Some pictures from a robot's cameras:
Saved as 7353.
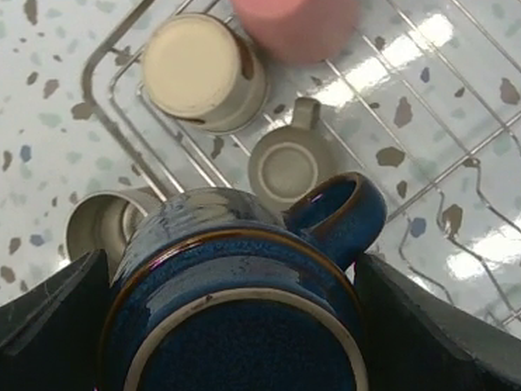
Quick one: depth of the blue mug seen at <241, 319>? Looking through the camera, the blue mug seen at <241, 319> is about 0.107 metres away.
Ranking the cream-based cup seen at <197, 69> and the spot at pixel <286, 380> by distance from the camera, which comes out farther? Of the pair the cream-based cup seen at <197, 69> and the spot at pixel <286, 380>, the one farther out is the cream-based cup seen at <197, 69>.
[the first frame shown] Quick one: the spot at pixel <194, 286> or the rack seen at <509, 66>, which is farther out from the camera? Between the rack seen at <509, 66> and the spot at pixel <194, 286>, the greater distance from the camera belongs to the rack seen at <509, 66>.
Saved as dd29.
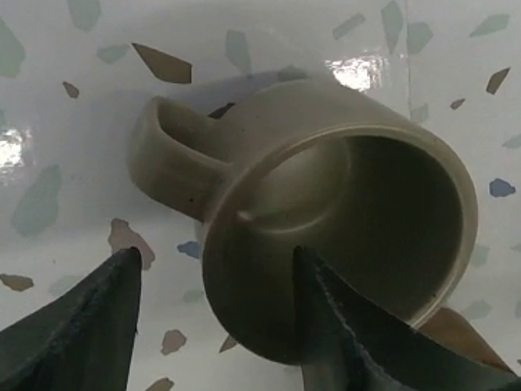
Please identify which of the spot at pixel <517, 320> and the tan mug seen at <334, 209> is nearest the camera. Comparing how far the spot at pixel <517, 320> and the tan mug seen at <334, 209> are from the camera, the nearer is the tan mug seen at <334, 209>.
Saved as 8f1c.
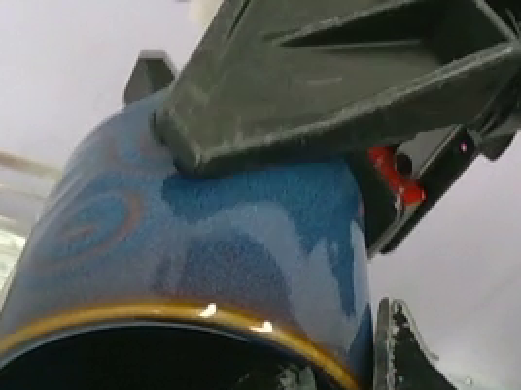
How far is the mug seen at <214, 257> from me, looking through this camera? The z-distance from the camera to the mug seen at <214, 257> is 0.111 metres.
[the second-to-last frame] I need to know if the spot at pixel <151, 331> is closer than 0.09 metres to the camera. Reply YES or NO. NO
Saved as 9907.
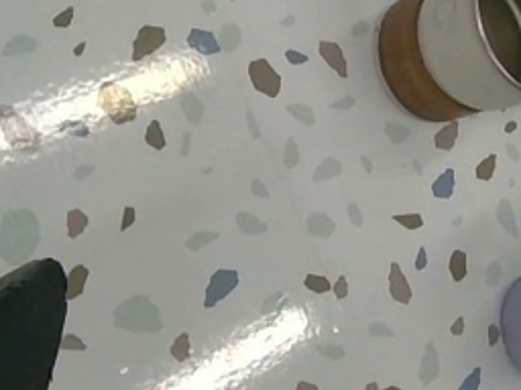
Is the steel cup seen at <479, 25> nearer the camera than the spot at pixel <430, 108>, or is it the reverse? In this photo, of the steel cup seen at <479, 25> and the spot at pixel <430, 108>, the one closer to the camera is the steel cup seen at <479, 25>.
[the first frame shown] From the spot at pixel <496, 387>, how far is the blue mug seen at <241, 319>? The distance separating the spot at pixel <496, 387> and the blue mug seen at <241, 319> is roughly 0.053 metres.
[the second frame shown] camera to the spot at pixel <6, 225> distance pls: As far as I can tell, the spot at pixel <6, 225> is 0.162 metres from the camera.
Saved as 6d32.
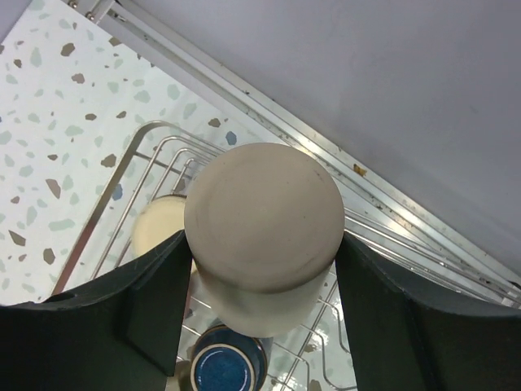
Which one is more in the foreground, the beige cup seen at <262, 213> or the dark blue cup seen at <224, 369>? The beige cup seen at <262, 213> and the dark blue cup seen at <224, 369> differ in depth, and the closer of them is the beige cup.
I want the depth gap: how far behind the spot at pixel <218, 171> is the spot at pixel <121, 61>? The spot at pixel <121, 61> is farther from the camera than the spot at pixel <218, 171> by 0.250 metres.
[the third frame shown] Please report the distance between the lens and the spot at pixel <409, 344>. The spot at pixel <409, 344> is at a depth of 0.114 metres.
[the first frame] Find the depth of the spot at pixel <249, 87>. The spot at pixel <249, 87> sits 0.369 metres from the camera.
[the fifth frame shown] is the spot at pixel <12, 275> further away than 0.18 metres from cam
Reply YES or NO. YES
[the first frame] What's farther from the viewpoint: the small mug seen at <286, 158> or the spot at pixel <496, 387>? Between the small mug seen at <286, 158> and the spot at pixel <496, 387>, the more distant from the lens is the small mug seen at <286, 158>.
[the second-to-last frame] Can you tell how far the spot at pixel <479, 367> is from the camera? Relative to the camera, the spot at pixel <479, 367> sits at a depth of 0.404 metres.
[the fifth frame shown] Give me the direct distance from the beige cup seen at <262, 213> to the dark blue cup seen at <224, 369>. The 3D distance between the beige cup seen at <262, 213> and the dark blue cup seen at <224, 369> comes to 0.176 metres.
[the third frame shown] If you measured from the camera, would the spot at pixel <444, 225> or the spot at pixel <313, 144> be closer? Between the spot at pixel <444, 225> and the spot at pixel <313, 144>, the one more in the foreground is the spot at pixel <313, 144>.
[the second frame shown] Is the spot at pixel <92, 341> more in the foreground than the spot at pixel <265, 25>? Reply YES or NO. YES
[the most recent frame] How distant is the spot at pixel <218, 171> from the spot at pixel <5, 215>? Between the spot at pixel <5, 215> and the spot at pixel <218, 171>, the distance is 0.385 metres.
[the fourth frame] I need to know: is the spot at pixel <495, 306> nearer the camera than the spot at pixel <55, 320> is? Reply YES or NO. NO
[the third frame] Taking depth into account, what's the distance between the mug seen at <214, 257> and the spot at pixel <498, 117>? The mug seen at <214, 257> and the spot at pixel <498, 117> sit about 0.161 metres from each other.
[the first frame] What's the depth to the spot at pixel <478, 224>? The camera is separated from the spot at pixel <478, 224> by 0.417 metres.
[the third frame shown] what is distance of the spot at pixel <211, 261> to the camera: The camera is separated from the spot at pixel <211, 261> by 0.111 metres.
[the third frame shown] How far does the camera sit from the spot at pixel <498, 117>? The distance between the lens and the spot at pixel <498, 117> is 0.243 metres.
